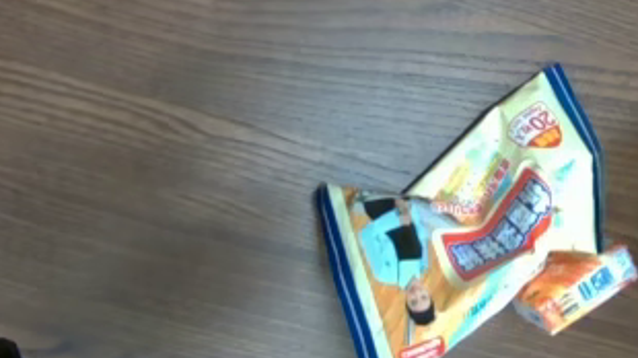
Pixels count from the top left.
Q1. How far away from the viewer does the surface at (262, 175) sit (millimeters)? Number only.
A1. 454

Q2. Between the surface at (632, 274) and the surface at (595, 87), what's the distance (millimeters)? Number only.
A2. 139

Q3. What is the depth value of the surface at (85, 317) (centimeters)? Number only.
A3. 44.5

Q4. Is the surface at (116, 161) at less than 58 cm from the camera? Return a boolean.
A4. true

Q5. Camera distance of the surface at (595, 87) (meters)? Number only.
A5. 0.475

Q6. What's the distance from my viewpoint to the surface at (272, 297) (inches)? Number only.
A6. 17.9

